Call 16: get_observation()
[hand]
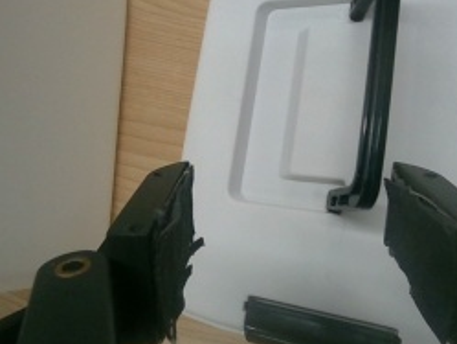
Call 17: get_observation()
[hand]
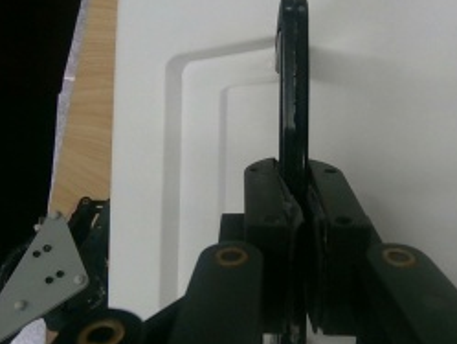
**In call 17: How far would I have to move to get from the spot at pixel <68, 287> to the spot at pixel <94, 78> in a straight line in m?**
about 0.261 m

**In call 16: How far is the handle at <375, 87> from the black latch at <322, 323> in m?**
about 0.104 m

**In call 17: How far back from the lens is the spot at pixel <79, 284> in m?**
about 0.262 m

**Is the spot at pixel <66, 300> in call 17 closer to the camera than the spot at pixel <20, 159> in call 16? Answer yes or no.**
no

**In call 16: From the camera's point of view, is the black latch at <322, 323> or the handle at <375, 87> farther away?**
the black latch

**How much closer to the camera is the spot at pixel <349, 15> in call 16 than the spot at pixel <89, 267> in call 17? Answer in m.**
0.119 m

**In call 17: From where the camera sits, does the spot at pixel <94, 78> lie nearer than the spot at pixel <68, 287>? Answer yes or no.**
no

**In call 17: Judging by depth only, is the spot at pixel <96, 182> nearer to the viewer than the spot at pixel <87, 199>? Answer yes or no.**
no

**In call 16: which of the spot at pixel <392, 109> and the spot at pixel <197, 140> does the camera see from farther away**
the spot at pixel <197, 140>

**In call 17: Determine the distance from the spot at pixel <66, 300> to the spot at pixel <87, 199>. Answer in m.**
about 0.113 m

